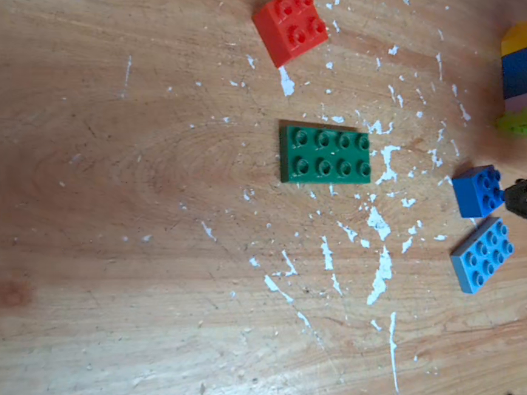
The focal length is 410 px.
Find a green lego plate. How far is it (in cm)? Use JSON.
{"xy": [322, 154], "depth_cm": 25.1}
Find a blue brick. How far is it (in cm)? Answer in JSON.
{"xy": [484, 252], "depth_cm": 32.5}
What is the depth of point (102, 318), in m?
0.19
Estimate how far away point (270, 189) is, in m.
0.24
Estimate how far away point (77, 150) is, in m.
0.19
